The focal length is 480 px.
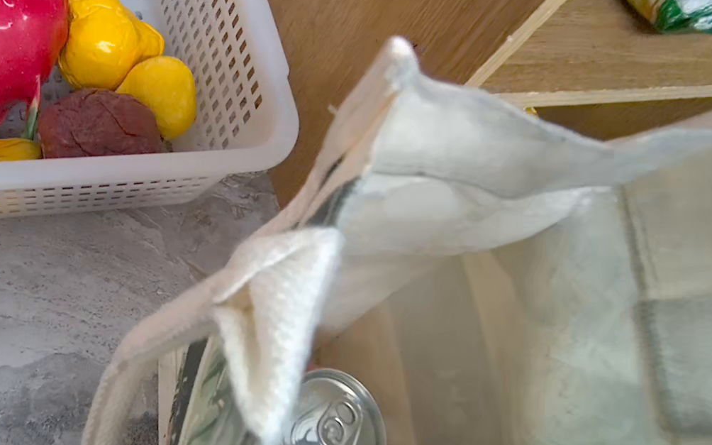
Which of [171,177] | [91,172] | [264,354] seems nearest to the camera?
[264,354]

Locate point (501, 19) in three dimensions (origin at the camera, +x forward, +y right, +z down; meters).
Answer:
(0.236, 0.055, -0.077)

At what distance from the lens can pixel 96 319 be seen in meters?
0.28

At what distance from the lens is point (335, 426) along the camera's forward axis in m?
0.21

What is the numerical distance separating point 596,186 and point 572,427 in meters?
0.08

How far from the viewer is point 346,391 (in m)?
0.22

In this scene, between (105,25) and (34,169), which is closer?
(34,169)

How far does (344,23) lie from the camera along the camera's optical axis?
31.4 centimetres

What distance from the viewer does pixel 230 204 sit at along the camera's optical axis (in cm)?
37.2

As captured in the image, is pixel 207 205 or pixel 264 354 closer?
pixel 264 354

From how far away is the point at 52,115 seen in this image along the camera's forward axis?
9.89 inches

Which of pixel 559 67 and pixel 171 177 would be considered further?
pixel 559 67

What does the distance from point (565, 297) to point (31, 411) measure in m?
0.27

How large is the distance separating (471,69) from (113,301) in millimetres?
240

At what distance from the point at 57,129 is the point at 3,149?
3.7cm

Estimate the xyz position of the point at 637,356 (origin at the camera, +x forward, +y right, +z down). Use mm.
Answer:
(186, 88, 43)

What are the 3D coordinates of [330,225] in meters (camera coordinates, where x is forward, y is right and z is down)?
(0.088, -0.005, 0.001)

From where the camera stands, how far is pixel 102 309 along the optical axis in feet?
0.93

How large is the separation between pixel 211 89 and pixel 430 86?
263 mm

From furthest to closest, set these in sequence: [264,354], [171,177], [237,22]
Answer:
[237,22] > [171,177] > [264,354]

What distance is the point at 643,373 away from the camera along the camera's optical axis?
18.5 centimetres

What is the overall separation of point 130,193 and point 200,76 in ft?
0.38

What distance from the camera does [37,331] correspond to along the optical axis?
0.26 m
